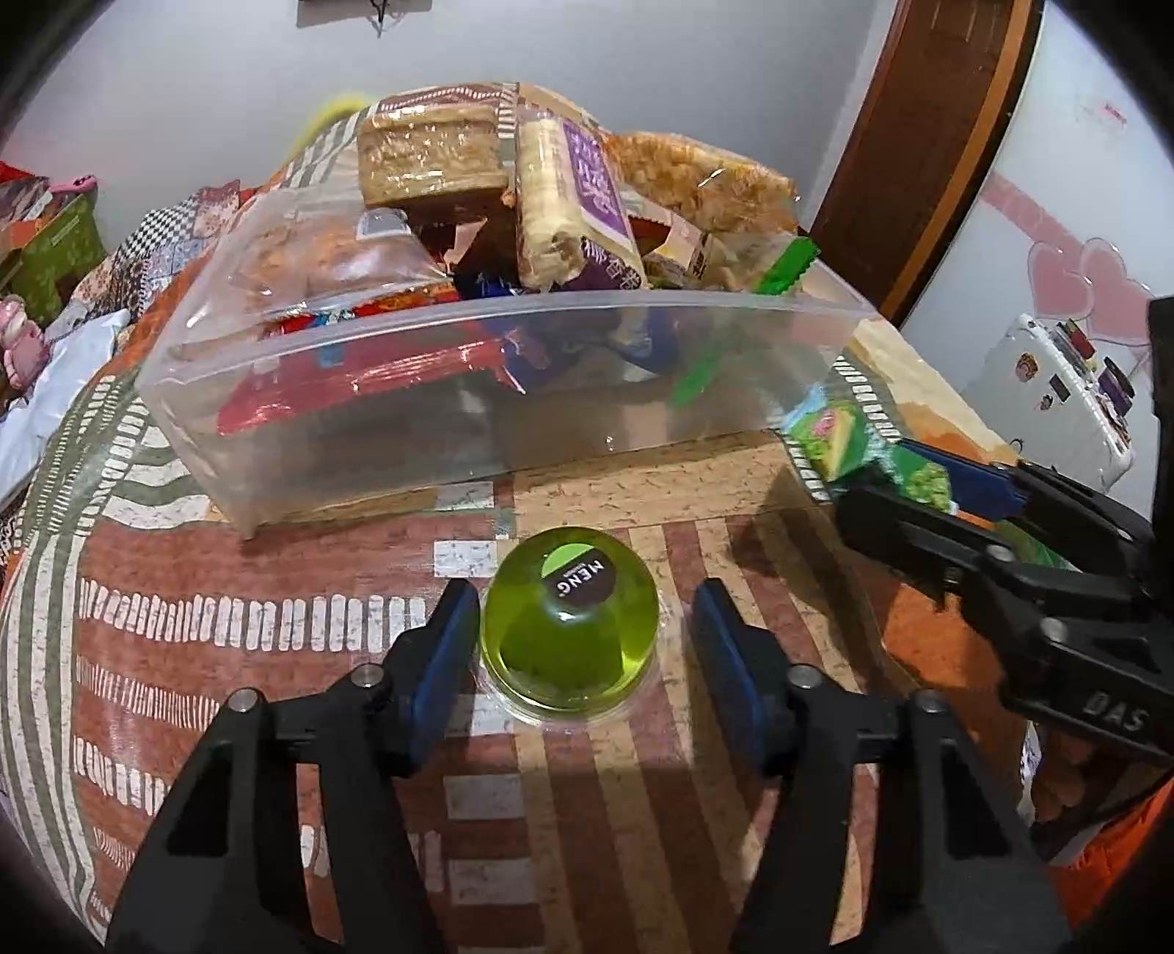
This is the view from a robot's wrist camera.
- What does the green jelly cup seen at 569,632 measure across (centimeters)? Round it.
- 4cm
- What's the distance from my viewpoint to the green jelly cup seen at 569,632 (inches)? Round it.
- 4in
